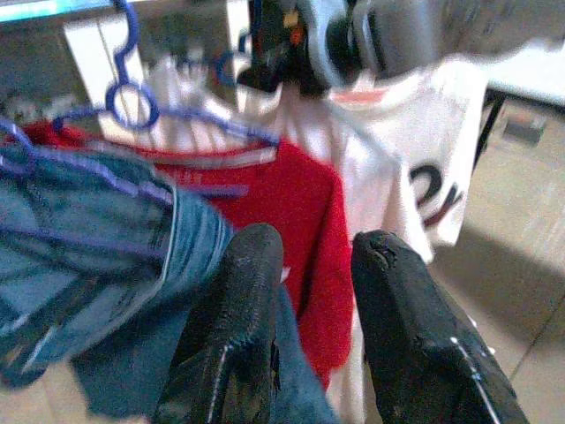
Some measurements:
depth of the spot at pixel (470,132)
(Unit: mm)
About 561 millimetres from the camera.
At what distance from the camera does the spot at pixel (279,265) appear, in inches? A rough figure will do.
Depth: 3 inches.
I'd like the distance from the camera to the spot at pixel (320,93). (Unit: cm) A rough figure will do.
About 31 centimetres.
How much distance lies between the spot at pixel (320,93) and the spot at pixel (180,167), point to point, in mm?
About 134 millimetres.
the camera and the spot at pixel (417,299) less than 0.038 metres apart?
No
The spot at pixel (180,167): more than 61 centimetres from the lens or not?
No
